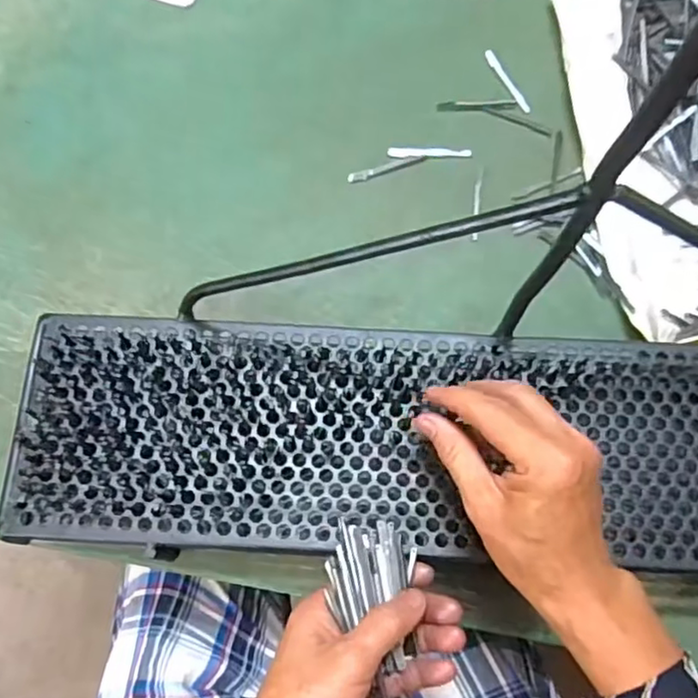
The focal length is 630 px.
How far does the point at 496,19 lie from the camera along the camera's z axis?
595 mm

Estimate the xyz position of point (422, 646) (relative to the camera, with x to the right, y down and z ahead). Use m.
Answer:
(0.041, 0.166, 0.337)

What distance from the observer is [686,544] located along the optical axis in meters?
0.370

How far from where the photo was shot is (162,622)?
453 mm

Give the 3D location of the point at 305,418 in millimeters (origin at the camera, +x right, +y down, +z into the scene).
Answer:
(-28, 45, 391)

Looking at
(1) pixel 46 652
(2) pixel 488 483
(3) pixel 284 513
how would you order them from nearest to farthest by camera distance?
1. (2) pixel 488 483
2. (3) pixel 284 513
3. (1) pixel 46 652

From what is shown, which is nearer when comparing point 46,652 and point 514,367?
point 514,367

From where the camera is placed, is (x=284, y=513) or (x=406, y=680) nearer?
(x=406, y=680)

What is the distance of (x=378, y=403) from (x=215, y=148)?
27.2 centimetres

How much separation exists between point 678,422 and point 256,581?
292 mm

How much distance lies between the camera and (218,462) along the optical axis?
0.380 m

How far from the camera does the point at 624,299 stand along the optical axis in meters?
0.490

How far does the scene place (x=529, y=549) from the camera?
1.000ft

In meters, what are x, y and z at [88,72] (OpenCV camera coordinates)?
(-0.225, -0.234, 0.568)

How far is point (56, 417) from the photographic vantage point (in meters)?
0.384

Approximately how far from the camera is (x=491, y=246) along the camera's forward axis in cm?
51.5

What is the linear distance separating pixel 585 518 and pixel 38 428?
12.40 inches

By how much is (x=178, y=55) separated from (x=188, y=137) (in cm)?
8.9

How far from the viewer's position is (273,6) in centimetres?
59.4

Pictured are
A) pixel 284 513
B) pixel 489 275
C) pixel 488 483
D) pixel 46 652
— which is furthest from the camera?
pixel 46 652

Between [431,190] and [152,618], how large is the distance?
40.4 centimetres

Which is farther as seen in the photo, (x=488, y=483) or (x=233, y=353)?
(x=233, y=353)

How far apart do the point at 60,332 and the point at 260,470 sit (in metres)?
0.160
